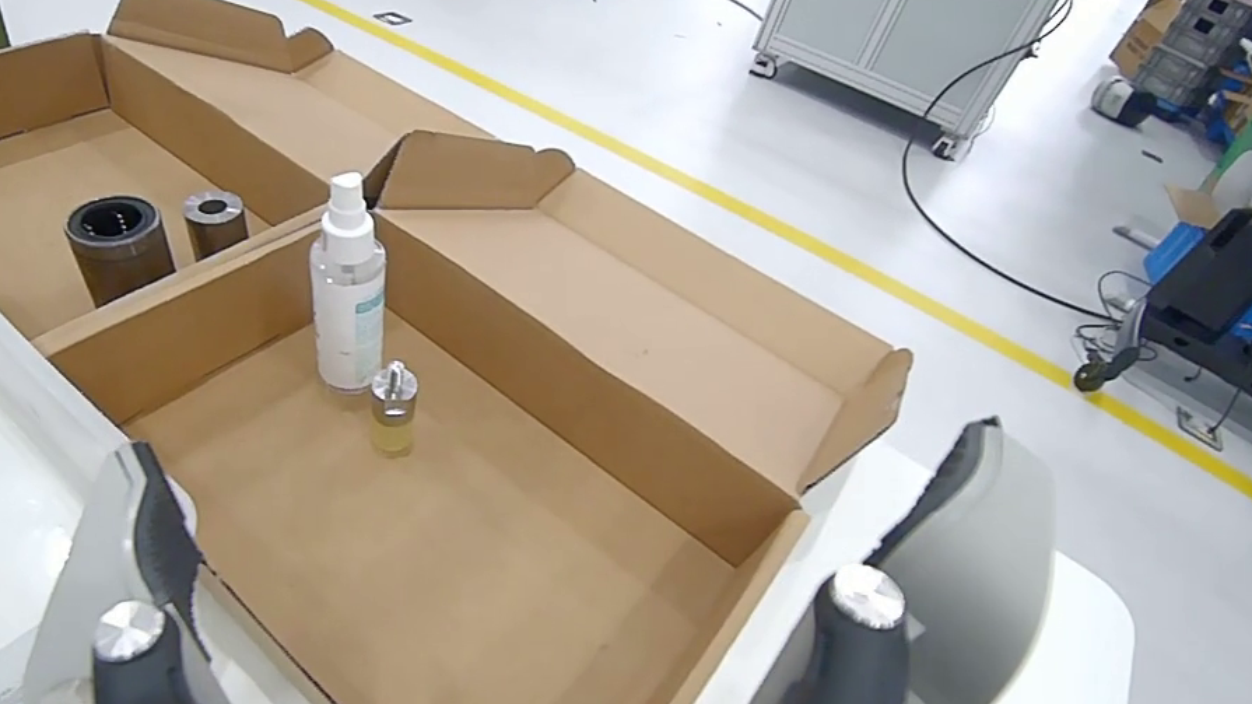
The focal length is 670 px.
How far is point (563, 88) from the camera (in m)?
2.302
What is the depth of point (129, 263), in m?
0.386
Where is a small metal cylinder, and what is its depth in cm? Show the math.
Location: (119, 244)
Endpoints: (77, 262), (161, 224)
Size in the image = √((161 − 77)² + (262 − 224)²) = 92 px
Actual size ≈ 5.1 cm
Depth = focal length × actual size ÷ size in the image = 670 × 5.1 ÷ 92 = 37.1 cm
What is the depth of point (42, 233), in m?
0.469
